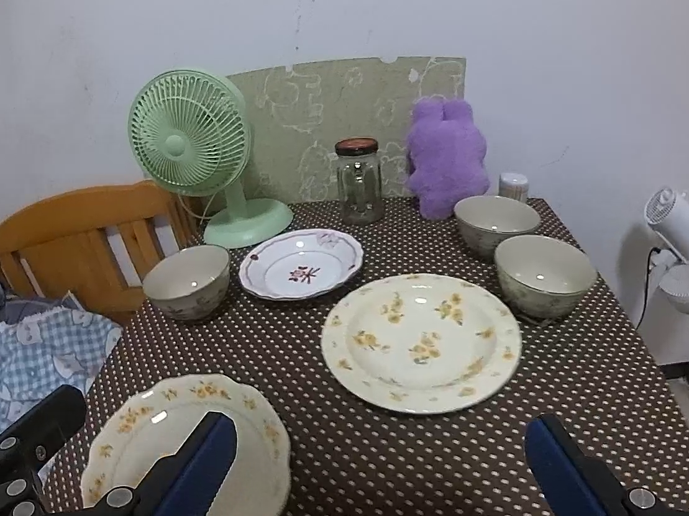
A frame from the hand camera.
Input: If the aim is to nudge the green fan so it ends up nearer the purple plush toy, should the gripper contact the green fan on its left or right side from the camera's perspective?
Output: left
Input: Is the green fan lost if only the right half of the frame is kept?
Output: yes
